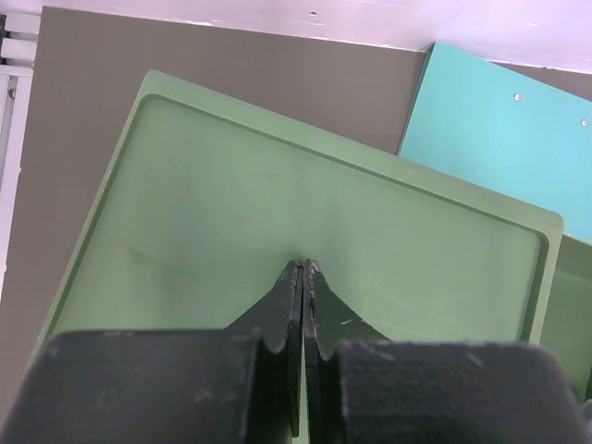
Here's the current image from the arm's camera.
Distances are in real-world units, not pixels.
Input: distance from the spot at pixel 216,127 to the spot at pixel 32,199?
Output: Approx. 0.293m
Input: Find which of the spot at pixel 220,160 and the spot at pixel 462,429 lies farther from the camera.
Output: The spot at pixel 220,160
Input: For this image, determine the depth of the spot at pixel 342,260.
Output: Approx. 0.151m
